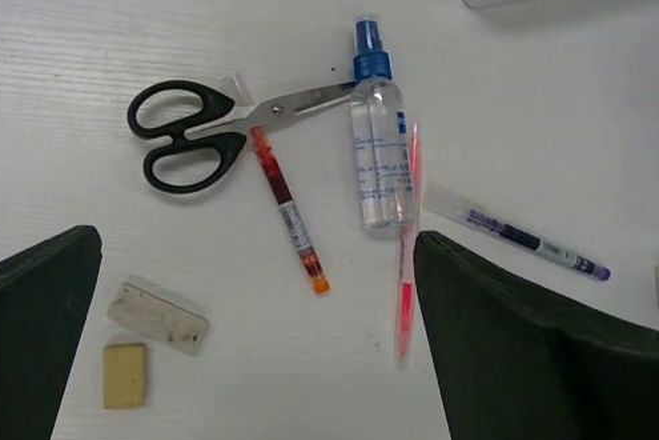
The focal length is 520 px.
Q: Tell me how much farther the gripper must advance to line up with the black-handled scissors @ (217, 130). Roughly is fine.
A: 13 cm forward.
Q: quick check: the blue cap @ (372, 63) left or right of the tool tip
A: Looks like right.
Q: Would a 2 cm advance of the TCP along its approach vector fall short of the white eraser @ (137, 310)?
A: Yes
Q: How far must the arm move sideways so the gripper is aligned with the white eraser @ (137, 310)? Roughly is fine.
A: Maybe 7 cm to the left.
Q: Is the tool tip left of the black-handled scissors @ (217, 130)?
A: No
Q: Where along the depth axis is the blue cap @ (372, 63), counting from the camera? Roughly is fine.
A: Roughly 32 cm from the viewpoint.
